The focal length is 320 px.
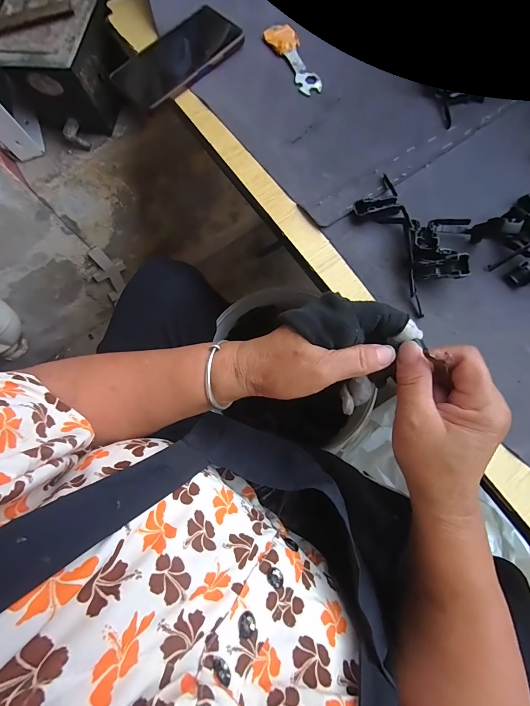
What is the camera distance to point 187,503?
21.4 cm

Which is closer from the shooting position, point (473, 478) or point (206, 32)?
point (473, 478)

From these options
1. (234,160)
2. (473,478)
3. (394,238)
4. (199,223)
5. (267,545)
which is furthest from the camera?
(199,223)

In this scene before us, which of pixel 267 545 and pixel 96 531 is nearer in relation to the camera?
pixel 96 531

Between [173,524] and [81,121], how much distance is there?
0.577 meters

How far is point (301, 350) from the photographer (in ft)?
0.717

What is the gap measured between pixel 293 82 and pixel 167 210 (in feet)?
1.220

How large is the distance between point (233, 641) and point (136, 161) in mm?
650

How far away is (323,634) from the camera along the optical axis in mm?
208

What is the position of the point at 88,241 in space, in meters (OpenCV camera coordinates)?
(-0.347, -0.219, 0.627)

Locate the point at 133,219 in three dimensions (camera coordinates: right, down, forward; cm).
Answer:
(-26.6, -27.1, 64.6)

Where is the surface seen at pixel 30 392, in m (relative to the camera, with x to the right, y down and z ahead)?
(-0.174, 0.029, 0.237)

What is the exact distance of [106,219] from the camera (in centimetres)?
61.1

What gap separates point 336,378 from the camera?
0.220m

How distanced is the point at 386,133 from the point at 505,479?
37.6 cm

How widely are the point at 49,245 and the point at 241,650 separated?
0.664 meters

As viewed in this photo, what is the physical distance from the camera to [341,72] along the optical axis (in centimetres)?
39.5

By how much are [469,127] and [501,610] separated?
465 millimetres

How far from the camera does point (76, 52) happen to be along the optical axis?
0.399 m

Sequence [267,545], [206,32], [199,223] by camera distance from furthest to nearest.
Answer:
[199,223] → [206,32] → [267,545]

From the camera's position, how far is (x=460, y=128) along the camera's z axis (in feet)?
1.196

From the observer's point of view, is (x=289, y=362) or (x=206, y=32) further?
(x=206, y=32)

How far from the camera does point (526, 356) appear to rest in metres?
0.296
